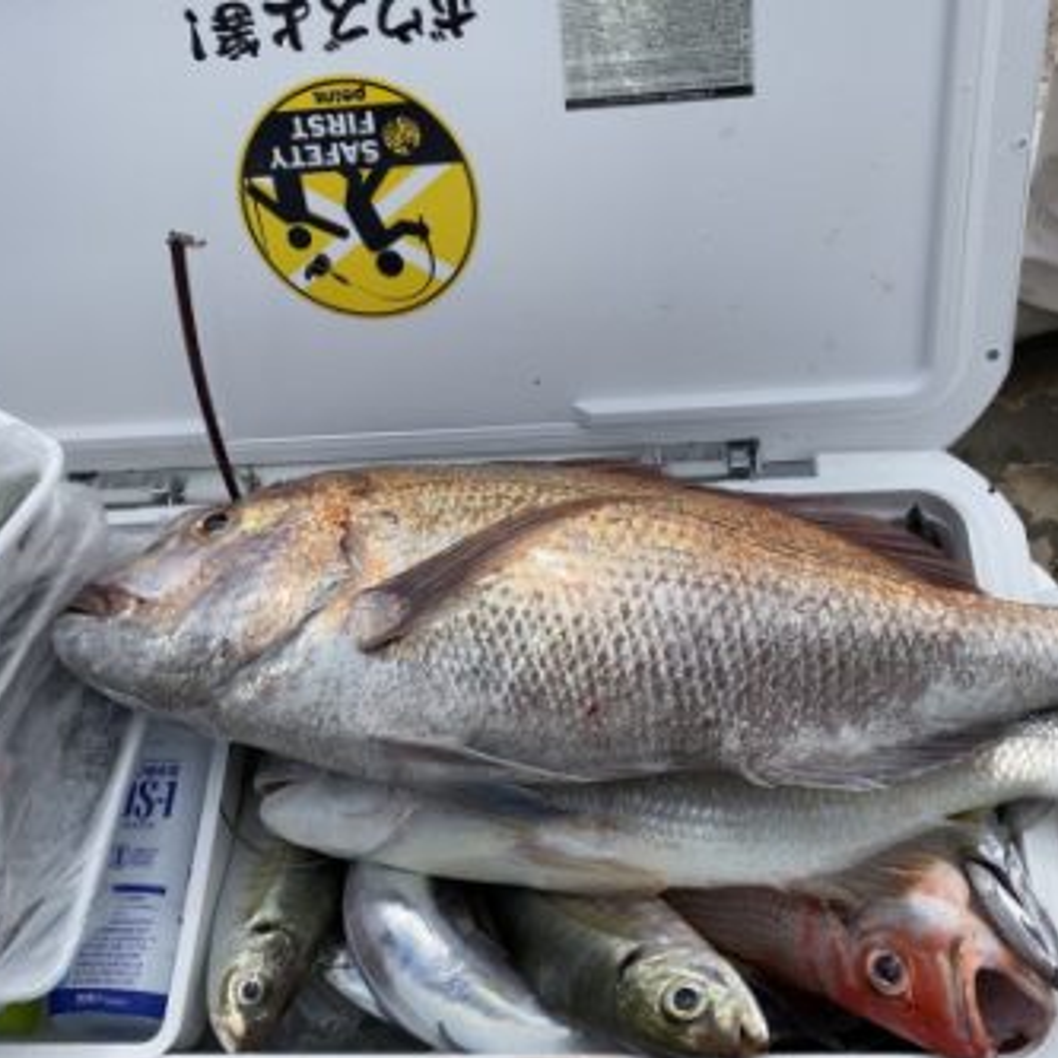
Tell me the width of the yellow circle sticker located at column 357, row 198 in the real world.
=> About 126 mm, judging by the image.
